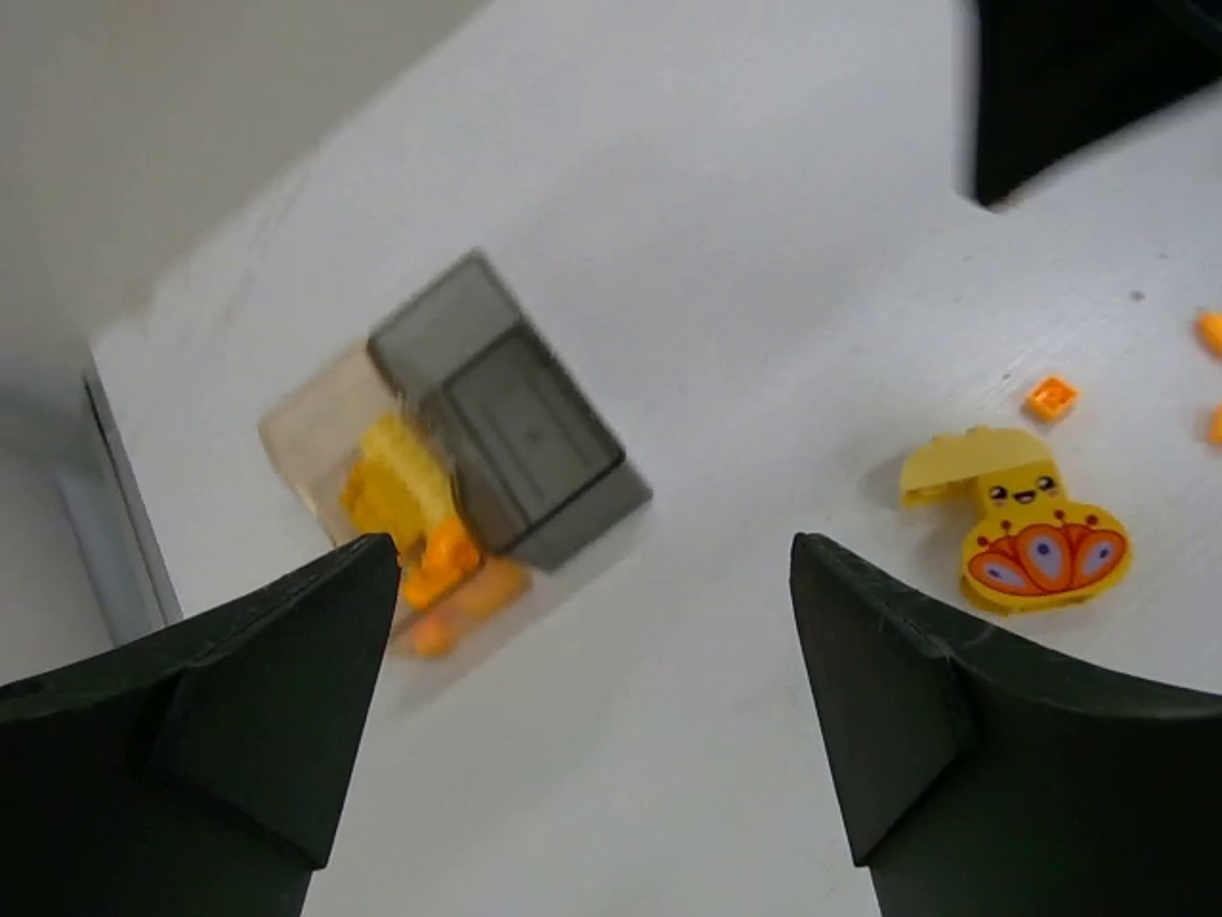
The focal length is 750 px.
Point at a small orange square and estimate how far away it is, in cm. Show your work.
Pixel: (1054, 396)
Endpoints: (1034, 415), (1066, 383)
Apparent size = √((1066 − 1034)² + (415 − 383)²) = 45 px
Real size ≈ 2.1 cm
Depth = focal length × real size ÷ apparent size = 750 × 2.1 ÷ 45 = 35.0 cm
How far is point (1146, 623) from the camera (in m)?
0.310
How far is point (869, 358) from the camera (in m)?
0.387
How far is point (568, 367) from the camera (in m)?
0.446
